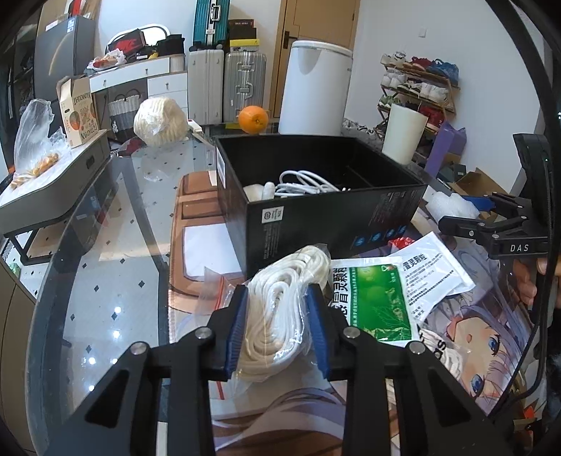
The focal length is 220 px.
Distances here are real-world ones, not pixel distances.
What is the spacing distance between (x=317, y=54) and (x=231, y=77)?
1527 mm

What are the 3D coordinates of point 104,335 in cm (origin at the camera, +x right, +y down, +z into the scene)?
(-13.1, 7.9, 11.0)

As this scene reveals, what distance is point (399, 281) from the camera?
0.469ft

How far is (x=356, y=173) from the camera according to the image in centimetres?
26.3

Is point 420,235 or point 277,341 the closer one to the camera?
point 277,341

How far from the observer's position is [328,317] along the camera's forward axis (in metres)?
0.088

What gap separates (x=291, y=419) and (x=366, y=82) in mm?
2665

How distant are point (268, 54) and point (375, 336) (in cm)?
249.1

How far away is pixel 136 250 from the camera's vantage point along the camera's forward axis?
0.577 feet

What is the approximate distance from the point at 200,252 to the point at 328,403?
15.1 cm

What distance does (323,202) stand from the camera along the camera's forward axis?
135mm

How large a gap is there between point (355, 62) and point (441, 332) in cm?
280.2

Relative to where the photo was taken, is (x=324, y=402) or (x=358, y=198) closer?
(x=324, y=402)

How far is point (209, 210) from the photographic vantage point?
225 millimetres

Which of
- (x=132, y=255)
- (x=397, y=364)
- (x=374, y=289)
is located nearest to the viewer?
(x=397, y=364)

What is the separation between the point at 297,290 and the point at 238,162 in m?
0.147

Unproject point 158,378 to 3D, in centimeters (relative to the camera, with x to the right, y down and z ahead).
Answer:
(-4.6, 5.6, 5.9)

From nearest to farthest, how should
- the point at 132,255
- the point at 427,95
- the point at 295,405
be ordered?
1. the point at 295,405
2. the point at 132,255
3. the point at 427,95

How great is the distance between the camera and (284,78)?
2.006 m

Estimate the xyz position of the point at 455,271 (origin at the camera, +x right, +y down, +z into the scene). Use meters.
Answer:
(0.149, 0.036, 0.141)

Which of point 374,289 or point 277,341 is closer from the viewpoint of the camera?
point 277,341

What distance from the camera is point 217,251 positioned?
0.603 ft

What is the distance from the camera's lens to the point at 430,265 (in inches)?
6.18
